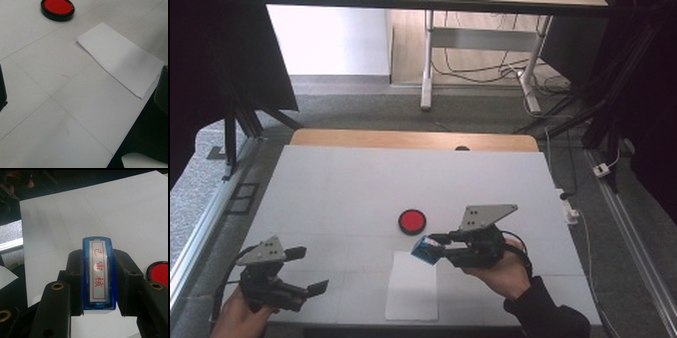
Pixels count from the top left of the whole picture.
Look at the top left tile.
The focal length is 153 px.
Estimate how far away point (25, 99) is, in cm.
19.8
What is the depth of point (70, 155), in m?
0.173
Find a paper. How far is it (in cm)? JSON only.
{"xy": [121, 58], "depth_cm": 27.5}
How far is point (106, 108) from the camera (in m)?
0.215
